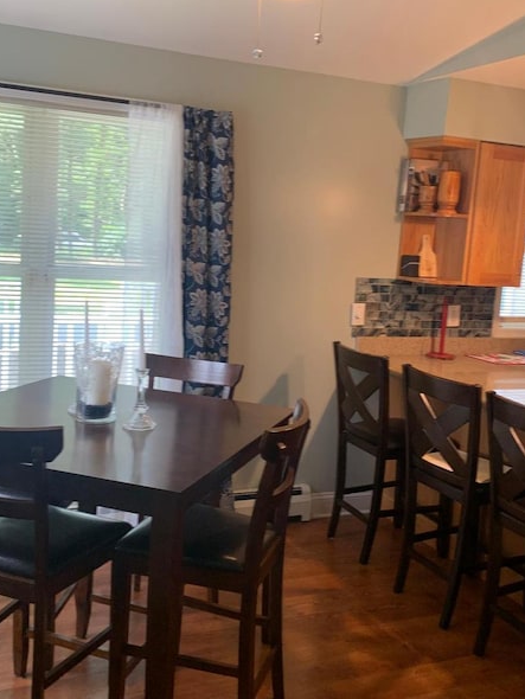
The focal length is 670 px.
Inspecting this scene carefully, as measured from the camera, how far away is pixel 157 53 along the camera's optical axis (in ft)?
9.96

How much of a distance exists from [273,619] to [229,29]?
238 cm

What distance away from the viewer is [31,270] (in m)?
3.00

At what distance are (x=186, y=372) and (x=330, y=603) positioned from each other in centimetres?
113

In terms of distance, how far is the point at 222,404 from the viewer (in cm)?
250

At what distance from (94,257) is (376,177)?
1546 millimetres

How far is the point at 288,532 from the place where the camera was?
3.50 m

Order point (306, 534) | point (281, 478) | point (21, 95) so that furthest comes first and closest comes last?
point (306, 534)
point (21, 95)
point (281, 478)

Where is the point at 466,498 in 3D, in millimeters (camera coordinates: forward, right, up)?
(2661, 798, -580)

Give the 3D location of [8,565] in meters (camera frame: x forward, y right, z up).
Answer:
(1.81, -0.68, -0.58)

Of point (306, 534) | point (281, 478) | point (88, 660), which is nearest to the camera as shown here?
point (281, 478)

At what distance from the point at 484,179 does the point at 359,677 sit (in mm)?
2433

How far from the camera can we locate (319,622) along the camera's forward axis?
2.71 m

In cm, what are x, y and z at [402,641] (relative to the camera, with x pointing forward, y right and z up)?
(261, 53, -110)

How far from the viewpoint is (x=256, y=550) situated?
1.84 meters

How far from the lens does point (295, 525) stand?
11.8 ft

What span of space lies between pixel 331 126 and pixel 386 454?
1678 mm

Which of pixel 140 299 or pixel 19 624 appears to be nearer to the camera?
pixel 19 624

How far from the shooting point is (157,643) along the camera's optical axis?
1.70m

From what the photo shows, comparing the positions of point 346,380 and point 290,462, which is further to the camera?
point 346,380

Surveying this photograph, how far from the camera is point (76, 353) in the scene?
222 cm

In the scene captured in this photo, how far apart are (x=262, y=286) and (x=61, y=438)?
193cm

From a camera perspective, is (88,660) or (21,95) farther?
(21,95)
